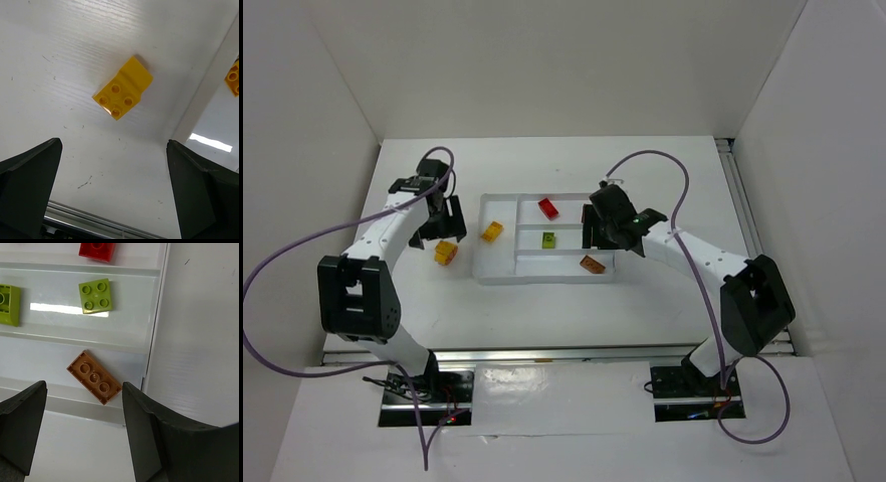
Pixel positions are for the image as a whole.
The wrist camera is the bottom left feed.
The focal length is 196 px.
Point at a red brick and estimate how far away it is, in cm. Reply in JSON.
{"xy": [97, 250], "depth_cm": 19.6}
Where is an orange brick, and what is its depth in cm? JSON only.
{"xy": [94, 377], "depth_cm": 23.6}
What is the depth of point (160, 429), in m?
0.07
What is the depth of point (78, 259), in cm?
21.7
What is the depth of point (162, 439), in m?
0.07
